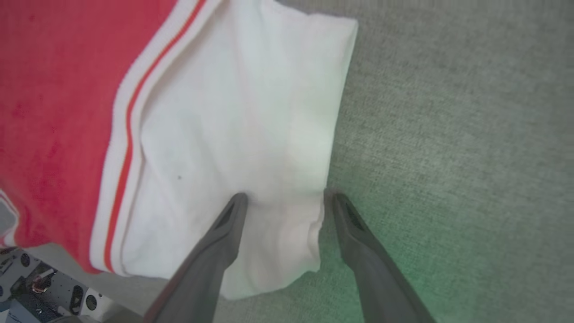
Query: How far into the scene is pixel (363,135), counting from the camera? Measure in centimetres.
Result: 9
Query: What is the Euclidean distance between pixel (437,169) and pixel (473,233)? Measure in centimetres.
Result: 3
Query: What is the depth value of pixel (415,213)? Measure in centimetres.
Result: 9
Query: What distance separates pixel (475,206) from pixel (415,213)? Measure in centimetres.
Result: 2
